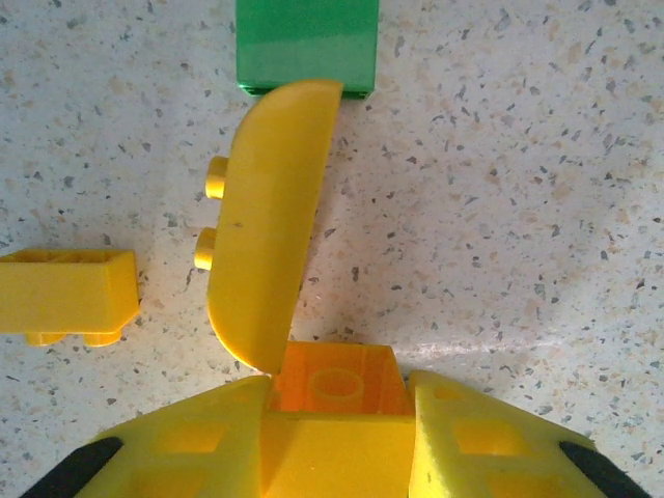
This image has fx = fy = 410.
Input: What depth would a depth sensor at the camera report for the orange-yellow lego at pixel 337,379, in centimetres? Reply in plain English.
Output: I'd say 10.0 cm.
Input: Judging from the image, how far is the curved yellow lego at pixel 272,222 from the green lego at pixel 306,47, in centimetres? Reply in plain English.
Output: About 4.0 cm.
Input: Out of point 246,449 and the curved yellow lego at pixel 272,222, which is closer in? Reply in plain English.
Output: That would be point 246,449.
